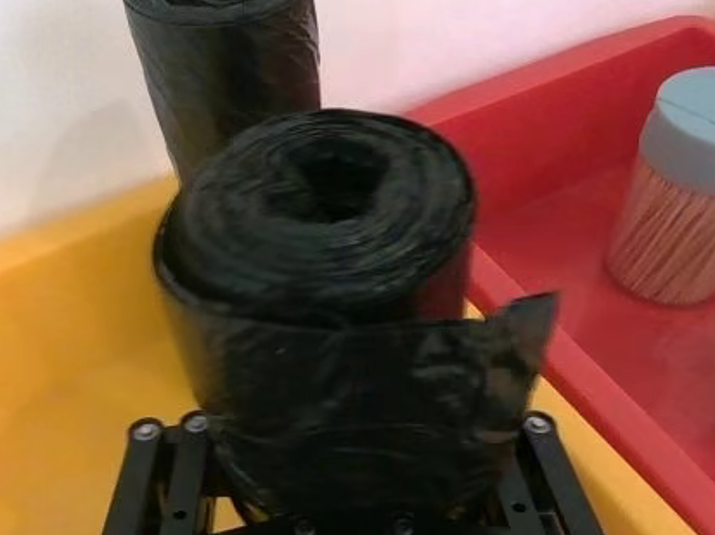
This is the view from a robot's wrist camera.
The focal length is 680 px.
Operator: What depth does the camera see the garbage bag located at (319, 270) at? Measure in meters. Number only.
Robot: 0.090
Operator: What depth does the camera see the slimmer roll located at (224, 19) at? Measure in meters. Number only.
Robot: 0.142
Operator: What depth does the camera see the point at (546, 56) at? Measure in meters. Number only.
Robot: 0.315
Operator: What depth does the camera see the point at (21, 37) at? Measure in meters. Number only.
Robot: 0.203
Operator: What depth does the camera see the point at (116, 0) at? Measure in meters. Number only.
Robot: 0.211
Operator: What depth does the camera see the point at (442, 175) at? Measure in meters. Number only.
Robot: 0.101
